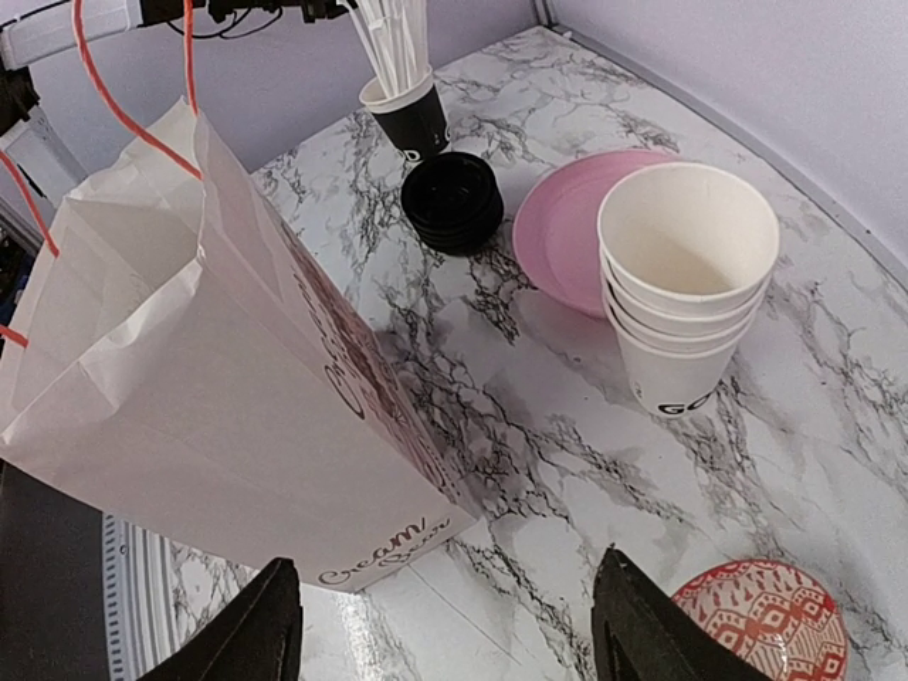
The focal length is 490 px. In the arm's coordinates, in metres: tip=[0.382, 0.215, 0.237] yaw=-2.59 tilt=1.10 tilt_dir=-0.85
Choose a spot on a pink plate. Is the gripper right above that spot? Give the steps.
Pink plate: at (556, 240)
Spot straight below the gripper: (559, 617)
Gap right in the image ≈ 0.039 m
Gap up in the image ≈ 0.307 m
Image right, in the arm's axes = (cos(yaw), sin(yaw)) = (cos(-2.59), sin(-2.59)) = (-0.852, -0.524)
Image up, in the arm's axes = (-sin(yaw), cos(yaw)) = (0.524, -0.852)
Move = gap right × image right + gap up × image up = 0.039 × (-0.852, -0.524) + 0.307 × (0.524, -0.852) = (0.128, -0.282) m
Goal = tip + move = (0.382, 0.215) + (0.128, -0.282) = (0.510, -0.067) m
Length of the move = √(0.128² + (-0.282)²) = 0.310 m
Lined up (within 0.02 m)? 0.310 ≥ 0.02, so no
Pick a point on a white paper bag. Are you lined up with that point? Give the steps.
White paper bag: at (196, 389)
Spot straight below the gripper: (559, 617)
Gap right in the image ≈ -0.080 m
Gap up in the image ≈ 0.057 m
Image right, in the arm's axes = (cos(yaw), sin(yaw)) = (cos(-2.59), sin(-2.59)) = (-0.852, -0.524)
Image up, in the arm's axes = (-sin(yaw), cos(yaw)) = (0.524, -0.852)
Move = gap right × image right + gap up × image up = -0.080 × (-0.852, -0.524) + 0.057 × (0.524, -0.852) = (0.098, -0.007) m
Goal = tip + move = (0.382, 0.215) + (0.098, -0.007) = (0.480, 0.208) m
Length of the move = √(0.098² + (-0.007)²) = 0.098 m
Lined up (within 0.02 m)? 0.098 ≥ 0.02, so no
